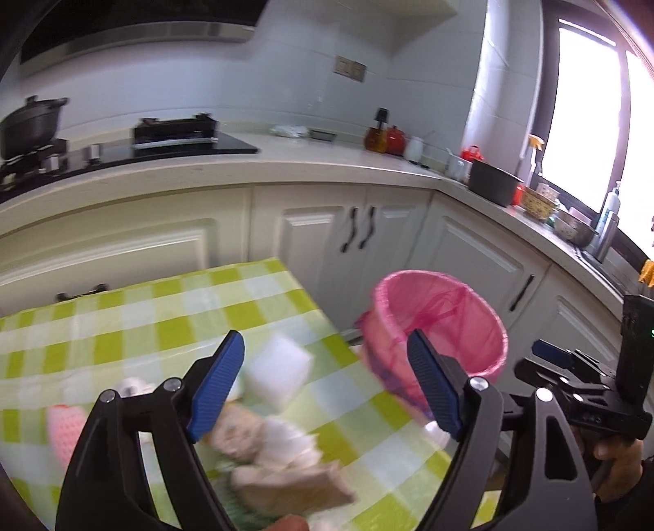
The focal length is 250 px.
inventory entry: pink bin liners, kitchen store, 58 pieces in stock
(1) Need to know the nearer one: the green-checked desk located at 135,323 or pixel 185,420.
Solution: Pixel 185,420.
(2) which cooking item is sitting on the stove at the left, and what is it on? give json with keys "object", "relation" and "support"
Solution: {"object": "dark pot", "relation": "on", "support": "stove"}
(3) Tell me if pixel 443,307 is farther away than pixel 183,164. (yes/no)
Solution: Yes.
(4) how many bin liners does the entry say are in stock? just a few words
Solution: 58 pieces
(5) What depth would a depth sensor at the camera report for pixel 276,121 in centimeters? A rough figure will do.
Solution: 89 centimeters.
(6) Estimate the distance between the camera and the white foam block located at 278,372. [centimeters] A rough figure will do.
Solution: 23 centimeters.
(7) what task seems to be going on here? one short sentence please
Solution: a two-fingered gripper seems to be reaching for the small items on the table, maybe to tidy them up.
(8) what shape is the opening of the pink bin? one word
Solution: round
